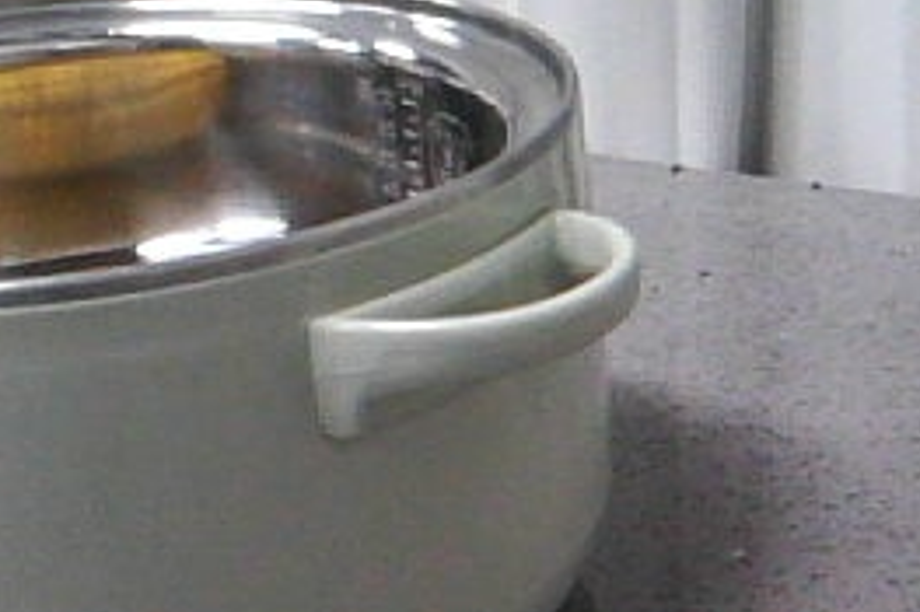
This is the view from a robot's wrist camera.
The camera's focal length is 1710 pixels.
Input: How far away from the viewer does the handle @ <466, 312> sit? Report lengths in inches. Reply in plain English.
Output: The camera is separated from the handle @ <466, 312> by 12.9 in.
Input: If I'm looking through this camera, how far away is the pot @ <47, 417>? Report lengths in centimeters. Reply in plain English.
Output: The z-distance from the camera to the pot @ <47, 417> is 30.5 cm.
